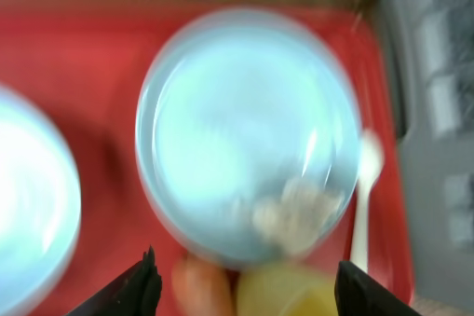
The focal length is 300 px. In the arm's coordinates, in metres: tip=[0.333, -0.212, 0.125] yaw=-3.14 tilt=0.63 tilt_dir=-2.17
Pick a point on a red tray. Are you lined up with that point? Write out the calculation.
Red tray: pixel (72, 57)
Spot straight below the gripper: (178, 226)
Gap right in the image ≈ -0.070 m
Gap up in the image ≈ 0.111 m
Image right, in the arm's axes = (cos(yaw), sin(yaw)) = (cos(-3.14), sin(-3.14)) = (-1.000, -0.002)
Image up, in the arm's axes = (-sin(yaw), cos(yaw)) = (0.002, -1.000)
Move = gap right × image right + gap up × image up = -0.070 × (-1.000, -0.002) + 0.111 × (0.002, -1.000) = (0.070, -0.111) m
New position = tip + move = (0.333, -0.212) + (0.070, -0.111) = (0.403, -0.323) m
Distance to move = √(0.070² + (-0.111)²) = 0.131 m
Lined up (within 0.02 m)? 0.131 ≥ 0.02, so no
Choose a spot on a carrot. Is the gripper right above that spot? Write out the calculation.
Carrot: pixel (200, 280)
Spot straight below the gripper: (178, 226)
Gap right in the image ≈ 0.011 m
Gap up in the image ≈ -0.031 m
Image right, in the arm's axes = (cos(yaw), sin(yaw)) = (cos(-3.14), sin(-3.14)) = (-1.000, -0.002)
Image up, in the arm's axes = (-sin(yaw), cos(yaw)) = (0.002, -1.000)
Move = gap right × image right + gap up × image up = 0.011 × (-1.000, -0.002) + (-0.031) × (0.002, -1.000) = (-0.011, 0.031) m
New position = tip + move = (0.333, -0.212) + (-0.011, 0.031) = (0.322, -0.181) m
Distance to move = √((-0.011)² + 0.031²) = 0.033 m
Lined up (within 0.02 m)? 0.033 ≥ 0.02, so no
